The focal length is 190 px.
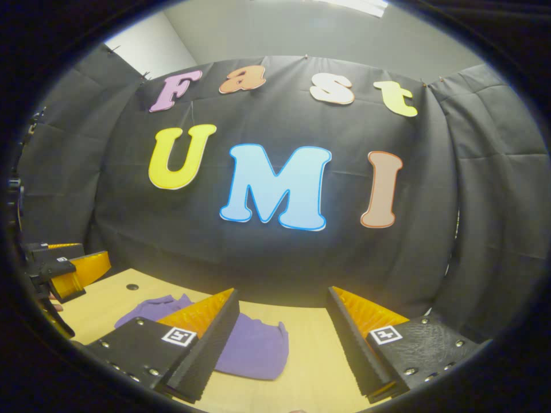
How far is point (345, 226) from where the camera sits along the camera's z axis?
0.57 meters

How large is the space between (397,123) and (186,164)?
85.6cm

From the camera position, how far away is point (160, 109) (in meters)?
0.69

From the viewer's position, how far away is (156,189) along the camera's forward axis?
2.079 feet

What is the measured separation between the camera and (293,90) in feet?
2.04

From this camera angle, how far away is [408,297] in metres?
0.51

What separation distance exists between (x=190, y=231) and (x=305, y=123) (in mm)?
600

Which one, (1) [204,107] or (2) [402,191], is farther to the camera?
(1) [204,107]

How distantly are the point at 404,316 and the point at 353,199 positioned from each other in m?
0.62

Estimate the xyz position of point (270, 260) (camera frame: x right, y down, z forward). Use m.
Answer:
(-0.017, 0.203, 0.585)

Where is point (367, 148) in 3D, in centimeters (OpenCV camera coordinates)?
(32.1, -23.5, 56.2)

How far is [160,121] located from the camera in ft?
2.23

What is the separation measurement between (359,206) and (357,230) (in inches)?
3.53

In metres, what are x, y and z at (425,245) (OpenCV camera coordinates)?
(0.567, 0.163, 0.518)

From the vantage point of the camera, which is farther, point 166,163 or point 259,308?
point 166,163

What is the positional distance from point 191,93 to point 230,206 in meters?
0.69

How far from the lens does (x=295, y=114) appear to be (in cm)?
60.5

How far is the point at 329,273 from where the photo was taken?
579 millimetres

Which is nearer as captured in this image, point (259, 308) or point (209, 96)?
point (259, 308)

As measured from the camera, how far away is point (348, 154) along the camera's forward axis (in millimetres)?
565

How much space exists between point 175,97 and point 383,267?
129.5cm
